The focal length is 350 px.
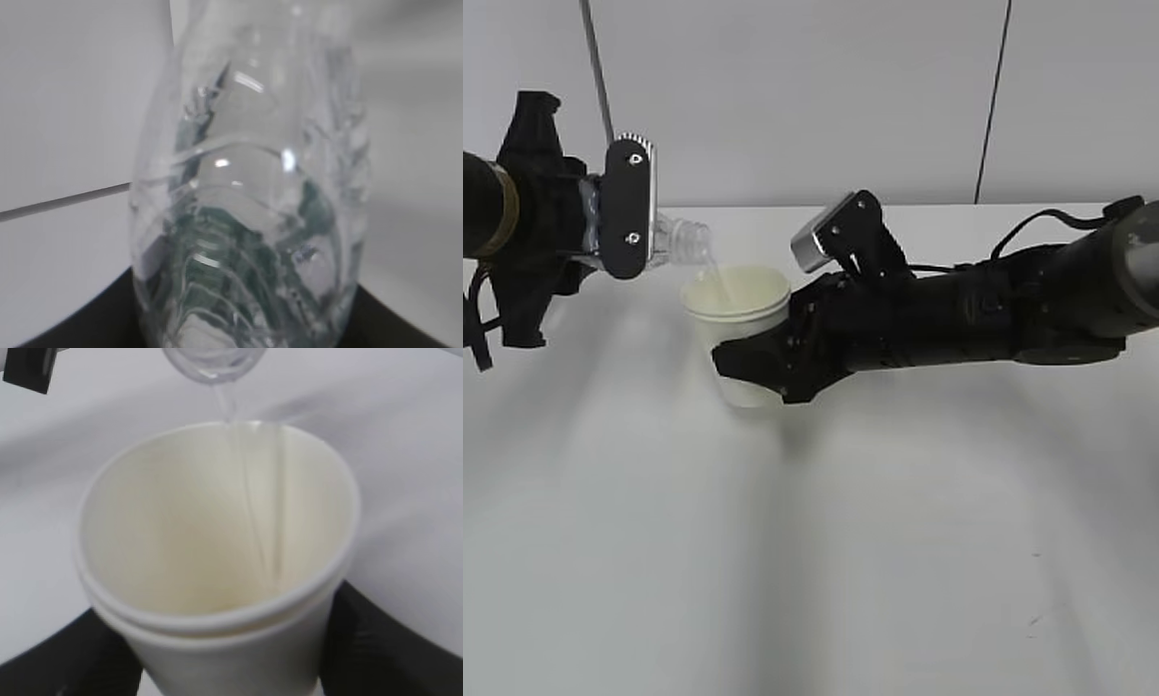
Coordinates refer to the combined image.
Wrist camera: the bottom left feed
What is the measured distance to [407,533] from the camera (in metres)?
0.215

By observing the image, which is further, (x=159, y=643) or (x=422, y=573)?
(x=422, y=573)

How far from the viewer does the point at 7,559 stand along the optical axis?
26.2 cm

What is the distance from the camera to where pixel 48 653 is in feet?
0.232

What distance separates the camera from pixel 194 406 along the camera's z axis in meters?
0.375

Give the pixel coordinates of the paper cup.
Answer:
(217, 558)

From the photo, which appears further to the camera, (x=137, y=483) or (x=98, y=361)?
(x=98, y=361)

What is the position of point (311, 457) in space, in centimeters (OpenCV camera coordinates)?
(2.2, -1.4, 9.8)

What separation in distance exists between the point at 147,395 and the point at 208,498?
1.093 ft

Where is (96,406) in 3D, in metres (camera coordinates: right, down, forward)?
(-0.161, -0.120, 0.419)

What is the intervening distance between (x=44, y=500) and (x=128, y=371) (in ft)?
0.815

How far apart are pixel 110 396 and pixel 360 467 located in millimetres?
314

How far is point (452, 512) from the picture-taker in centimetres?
22.0

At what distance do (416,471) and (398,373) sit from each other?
0.476 feet

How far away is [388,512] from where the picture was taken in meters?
0.228

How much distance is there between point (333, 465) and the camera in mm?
91

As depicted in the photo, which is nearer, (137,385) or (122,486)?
(122,486)

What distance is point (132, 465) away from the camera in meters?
0.104
